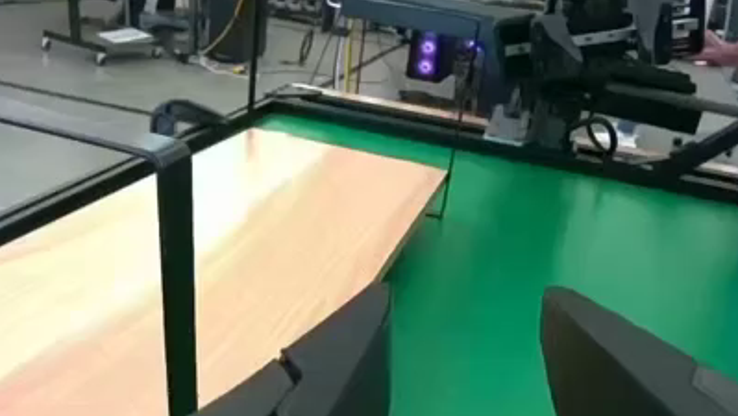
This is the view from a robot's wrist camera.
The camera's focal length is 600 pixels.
Can you tell how far point (528, 4) is from the camera? Reply in plain English. Answer: I'd estimate 1.033 metres.
What's the range from the camera to point (287, 200)? Reply in plain English. Answer: 0.456 metres, roughly.
Say how far point (143, 13) is from point (507, 115). Reply in plain English. Answer: Straight line: 3.319 metres.
By what amount is point (143, 13) deeper than point (228, 134)? Reply in plain English. Answer: Roughly 2.878 metres.
From the camera's point of view, is point (507, 115) or point (707, 270) farther away? Reply in plain English. Answer: Point (507, 115), it's more distant.
From the camera, how far is point (452, 246)? Reply in plain English. Answer: 0.498 metres or so.
